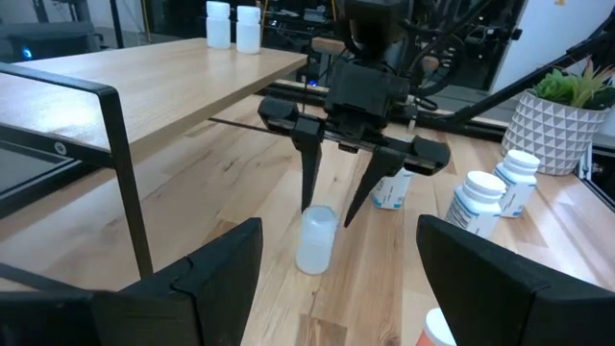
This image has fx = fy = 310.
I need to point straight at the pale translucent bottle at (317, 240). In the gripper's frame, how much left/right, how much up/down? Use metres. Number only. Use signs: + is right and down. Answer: (-0.004, 0.097)
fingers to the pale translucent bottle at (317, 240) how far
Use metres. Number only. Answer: 0.181
